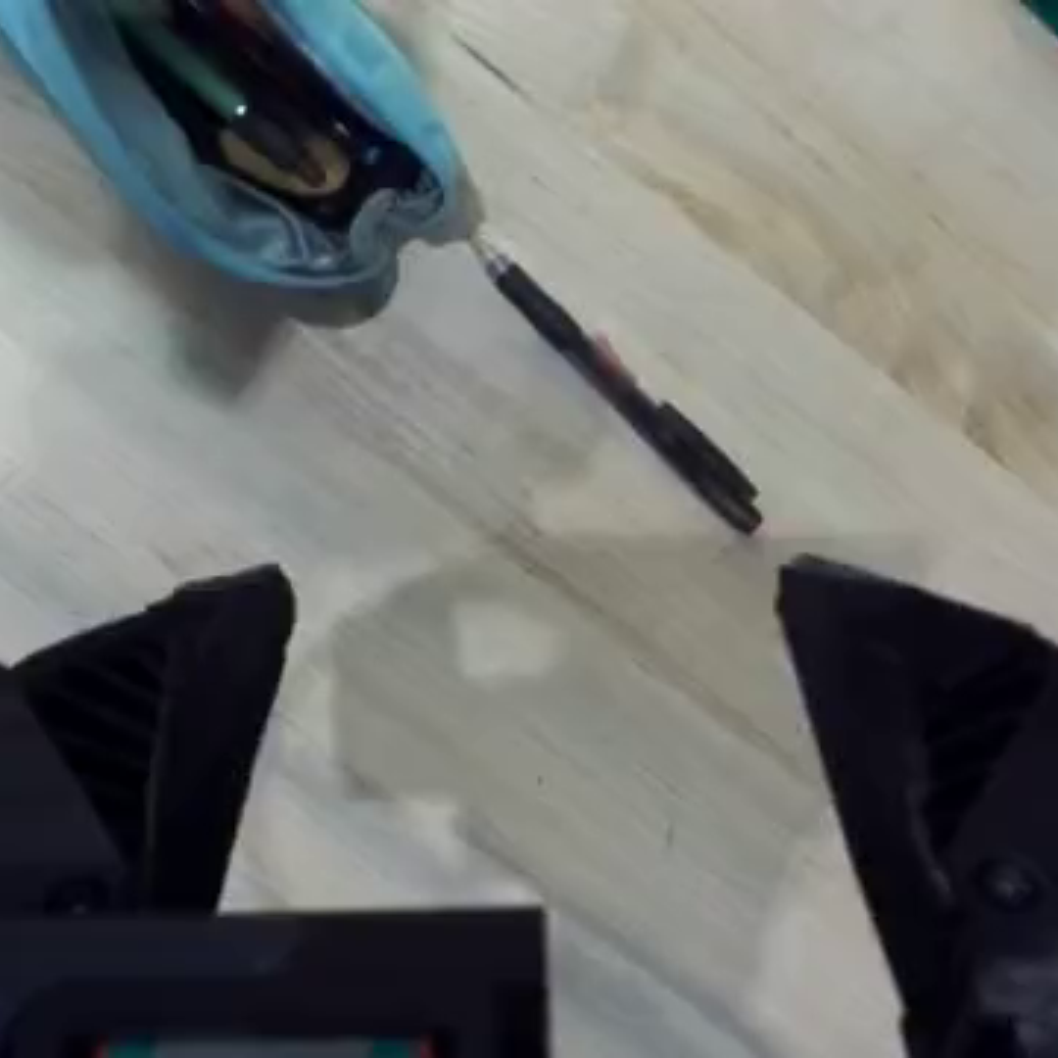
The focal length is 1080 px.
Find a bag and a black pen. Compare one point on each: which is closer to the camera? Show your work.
Bag: at (210, 210), depth: about 30.8 cm
Black pen: at (686, 451), depth: about 38.2 cm
Compare the depths: 30.8 < 38.2
Closer: bag
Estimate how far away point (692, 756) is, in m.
0.387
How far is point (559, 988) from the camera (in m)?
0.384
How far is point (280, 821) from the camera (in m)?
0.381
